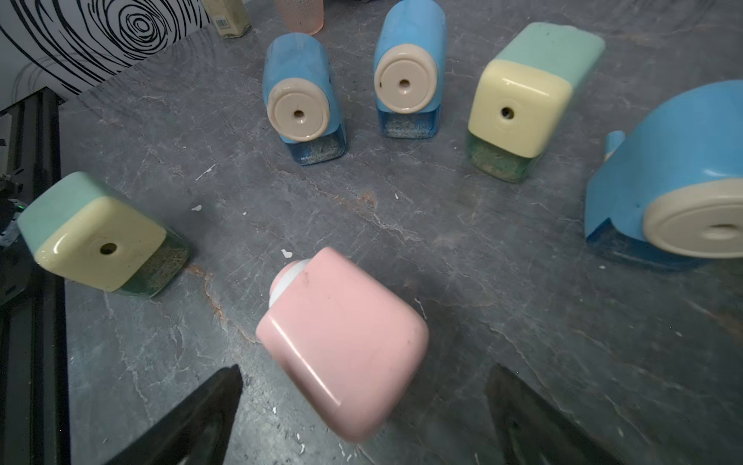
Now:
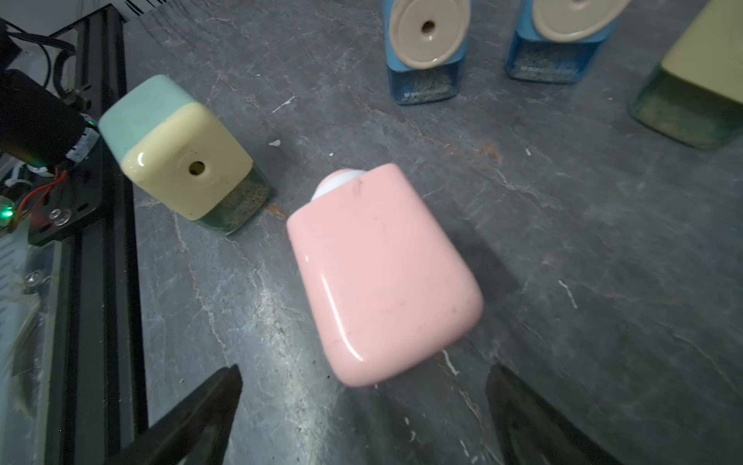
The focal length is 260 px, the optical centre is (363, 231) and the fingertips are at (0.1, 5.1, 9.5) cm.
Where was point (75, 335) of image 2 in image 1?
[1, 415]
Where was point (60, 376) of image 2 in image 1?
out of view
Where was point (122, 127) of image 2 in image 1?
[37, 224]
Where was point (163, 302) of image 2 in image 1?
[90, 369]
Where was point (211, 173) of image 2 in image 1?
[124, 250]
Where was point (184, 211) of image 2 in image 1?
[101, 285]
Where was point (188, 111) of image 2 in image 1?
[96, 205]
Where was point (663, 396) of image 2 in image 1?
[481, 378]
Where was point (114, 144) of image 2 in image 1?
[29, 239]
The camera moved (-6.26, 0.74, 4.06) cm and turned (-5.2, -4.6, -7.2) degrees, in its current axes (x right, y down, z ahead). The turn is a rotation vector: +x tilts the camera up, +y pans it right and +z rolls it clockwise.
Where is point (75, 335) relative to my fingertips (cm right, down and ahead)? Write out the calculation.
Match in image 1: (1, 415)
Lens distortion: small
With the camera's turn undone = (1, 415) rotated by (5.2, 4.6, 7.2) degrees = (55, 328)
Disparity in x = 55 - 75 = -20 px
Pixels from centre = 55 - 363 = -308 px
Depth = (focal length · move right - pixels from centre · move ahead) / disparity = (260 · (-6.26) - (-308) · 4.06) / (-20) = (-1627.6 - (-1250.48)) / (-20) = -377.12 / (-20) = 18.9 cm
Right of the camera ≈ -21.1 cm
Down from the camera ≈ 7.1 cm
Offset = (right, down, depth) - fingertips = (-21.1, 7.1, 18.9) - (0.1, 5.1, 9.5) = (-21.2, 2.0, 9.4) cm
Is that point where the fingertips would close? no
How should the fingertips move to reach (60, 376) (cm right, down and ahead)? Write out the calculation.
Match in image 1: out of view, so can't triangulate
Estimated depth ≈ 17.5 cm
Right of the camera ≈ -20.5 cm
Down from the camera ≈ 9.2 cm
Offset = (right, down, depth) - fingertips = (-20.5, 9.2, 17.5) - (0.1, 5.1, 9.5) = (-20.6, 4.1, 8.0) cm
Is that point where the fingertips would close? no
